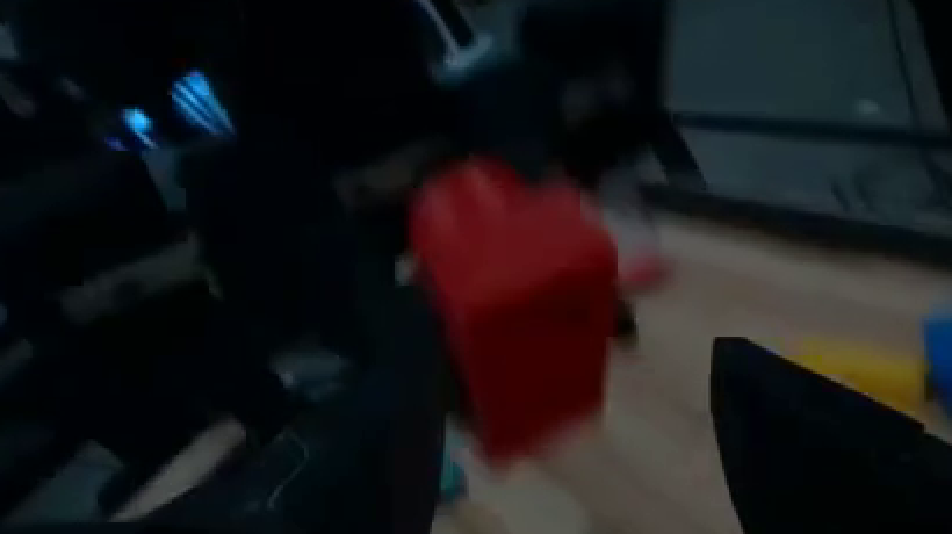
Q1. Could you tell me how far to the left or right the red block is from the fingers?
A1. left 1.0 centimeters

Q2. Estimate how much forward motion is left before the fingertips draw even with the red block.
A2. roughly 1.5 centimeters

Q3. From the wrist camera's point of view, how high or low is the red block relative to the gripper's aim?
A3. up 1.2 centimeters

